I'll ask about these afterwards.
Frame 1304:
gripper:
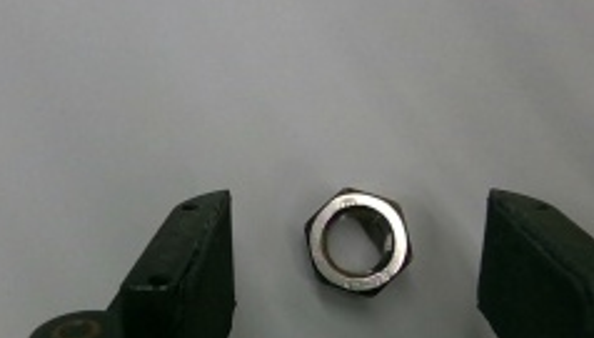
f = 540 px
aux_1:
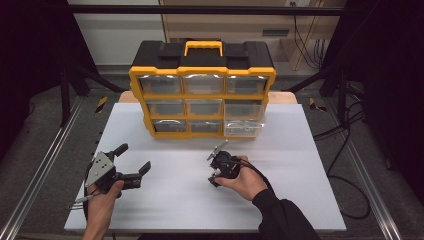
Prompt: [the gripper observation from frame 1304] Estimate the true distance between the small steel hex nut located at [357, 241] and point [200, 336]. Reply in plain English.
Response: They're about 5.6 cm apart.

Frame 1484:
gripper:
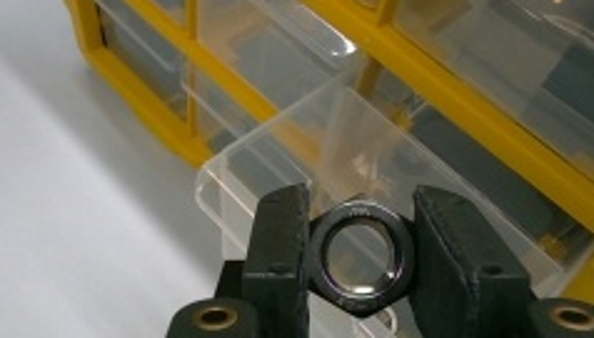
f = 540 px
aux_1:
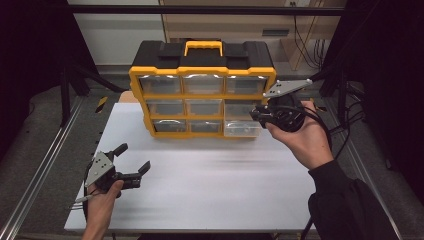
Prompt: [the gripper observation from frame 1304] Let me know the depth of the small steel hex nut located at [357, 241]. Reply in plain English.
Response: Around 12.3 cm.

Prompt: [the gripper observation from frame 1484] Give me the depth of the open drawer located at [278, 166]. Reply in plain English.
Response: It's about 21.5 cm away.

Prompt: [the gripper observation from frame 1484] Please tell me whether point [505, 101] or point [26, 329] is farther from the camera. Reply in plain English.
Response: Point [26, 329] is farther.

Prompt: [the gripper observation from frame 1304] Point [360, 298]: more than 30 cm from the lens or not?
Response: no

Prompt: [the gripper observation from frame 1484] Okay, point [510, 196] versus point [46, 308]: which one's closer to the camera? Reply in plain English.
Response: It looks like point [510, 196] is nearer.

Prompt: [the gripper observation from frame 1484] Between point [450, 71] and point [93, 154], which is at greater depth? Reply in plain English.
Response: Point [93, 154] lies farther out.

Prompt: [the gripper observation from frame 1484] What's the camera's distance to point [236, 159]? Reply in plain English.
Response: Point [236, 159] sits about 19.6 cm away.

